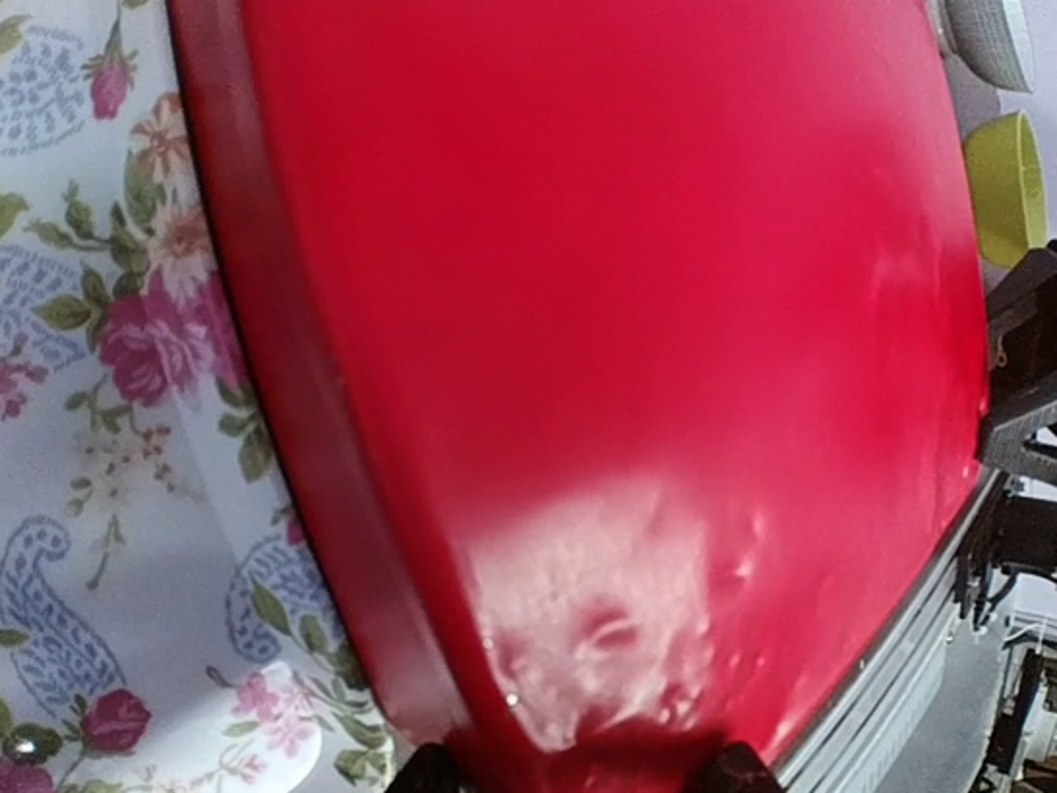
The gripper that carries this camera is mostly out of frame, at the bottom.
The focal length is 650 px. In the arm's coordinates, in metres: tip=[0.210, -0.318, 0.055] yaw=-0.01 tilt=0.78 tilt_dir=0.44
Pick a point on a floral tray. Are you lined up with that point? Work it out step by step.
Floral tray: at (159, 714)
Where the gripper would land if it went straight down: (581, 774)
Gap right in the image ~ -0.057 m
Gap up in the image ~ 0.002 m
Image right, in the arm's axes = (cos(yaw), sin(yaw)) = (cos(-0.01), sin(-0.01)) = (1.000, -0.010)
Image up, in the arm's axes = (-sin(yaw), cos(yaw)) = (0.010, 1.000)
Move = gap right * image right + gap up * image up = -0.057 * (1.000, -0.010) + 0.002 * (0.010, 1.000) = (-0.057, 0.003) m
Goal = tip + move = (0.210, -0.318) + (-0.057, 0.003) = (0.153, -0.315) m
Distance to move = sqrt((-0.057)**2 + 0.003**2) = 0.057 m
Lined up (within 0.02 m)? 0.057 >= 0.02, so no
